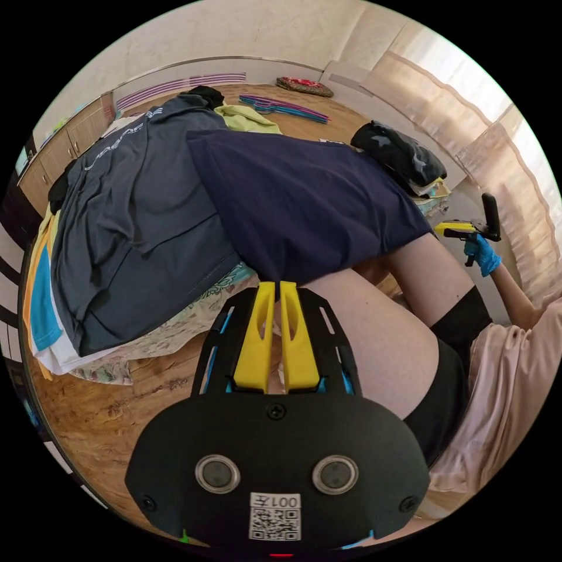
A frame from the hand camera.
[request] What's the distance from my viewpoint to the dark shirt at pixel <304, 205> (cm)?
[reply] 21.3 cm.
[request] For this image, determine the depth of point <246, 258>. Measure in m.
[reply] 0.197 m.
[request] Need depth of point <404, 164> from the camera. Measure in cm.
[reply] 34.3 cm.
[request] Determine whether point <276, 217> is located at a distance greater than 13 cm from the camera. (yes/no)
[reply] Yes.
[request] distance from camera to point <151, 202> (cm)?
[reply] 16.0 cm.
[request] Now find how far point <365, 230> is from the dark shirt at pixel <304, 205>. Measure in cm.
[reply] 11.5 cm.
